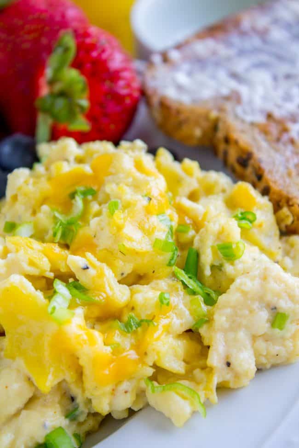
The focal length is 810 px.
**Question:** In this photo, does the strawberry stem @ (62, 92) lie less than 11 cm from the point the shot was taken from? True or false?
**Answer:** False

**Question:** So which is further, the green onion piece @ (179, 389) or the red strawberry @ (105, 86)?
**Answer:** The red strawberry

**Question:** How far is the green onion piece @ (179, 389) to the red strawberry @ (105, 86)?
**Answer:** 10.7 cm

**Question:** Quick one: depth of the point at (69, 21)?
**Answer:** 25.0 cm

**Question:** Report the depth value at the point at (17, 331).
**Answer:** 17.6 cm

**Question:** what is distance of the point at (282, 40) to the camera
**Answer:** 25.9 cm

